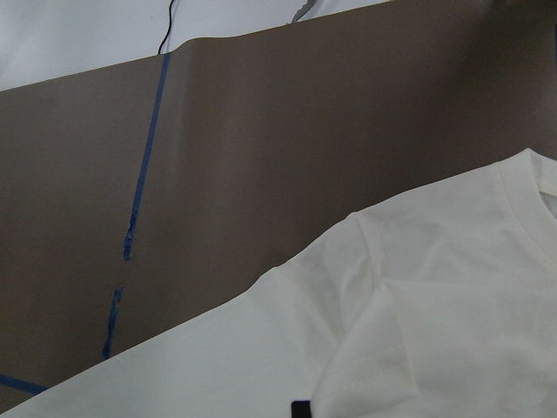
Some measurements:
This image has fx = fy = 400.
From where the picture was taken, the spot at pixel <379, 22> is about 379 mm away.
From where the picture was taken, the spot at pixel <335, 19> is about 402 mm away.
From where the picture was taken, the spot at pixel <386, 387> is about 210 mm away.
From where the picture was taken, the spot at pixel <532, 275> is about 268 mm away.
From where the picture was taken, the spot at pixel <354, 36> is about 386 mm away.
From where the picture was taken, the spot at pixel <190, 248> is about 396 mm away.
